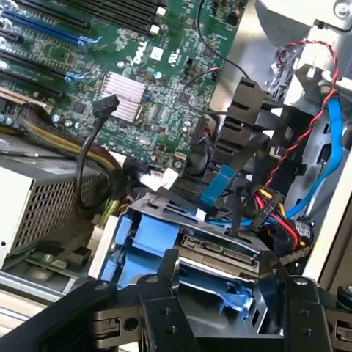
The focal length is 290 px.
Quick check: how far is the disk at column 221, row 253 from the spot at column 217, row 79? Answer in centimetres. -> ~20.8 centimetres
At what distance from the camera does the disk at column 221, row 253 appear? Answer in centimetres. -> The depth is 20.1 centimetres.
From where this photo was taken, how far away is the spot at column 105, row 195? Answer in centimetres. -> About 32.2 centimetres.
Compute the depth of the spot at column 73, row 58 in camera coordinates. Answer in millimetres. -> I'd say 335 millimetres.
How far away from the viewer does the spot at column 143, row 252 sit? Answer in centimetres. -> Approximately 21.4 centimetres.
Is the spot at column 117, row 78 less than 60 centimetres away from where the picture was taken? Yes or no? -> yes
